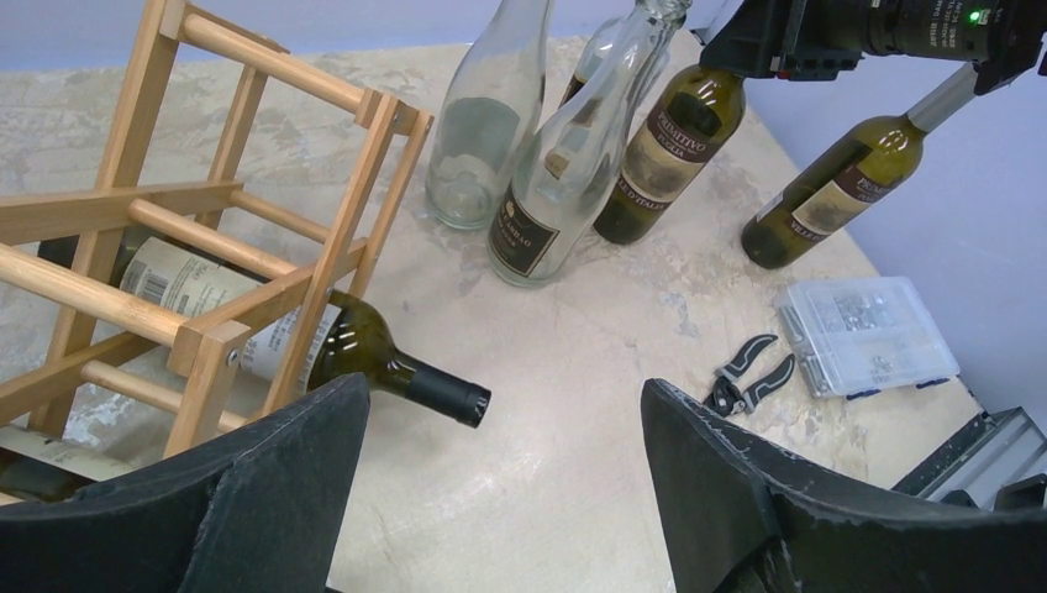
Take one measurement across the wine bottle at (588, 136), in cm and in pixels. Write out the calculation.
Actual size ≈ 5.9 cm
Endpoints: (548, 119), (621, 151)
Apparent size = √((621 − 548)² + (151 − 119)²) = 80 px
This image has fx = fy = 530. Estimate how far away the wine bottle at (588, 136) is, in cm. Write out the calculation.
Distance from the camera = focal length × actual size / apparent size = 530 × 5.9 / 80 = 39.1 cm
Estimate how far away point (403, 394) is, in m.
0.370
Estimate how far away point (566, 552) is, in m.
0.434
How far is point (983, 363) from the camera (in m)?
0.701
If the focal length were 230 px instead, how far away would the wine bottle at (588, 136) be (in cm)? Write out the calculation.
Distance from the camera = focal length × actual size / apparent size = 230 × 5.9 / 80 = 17.0 cm
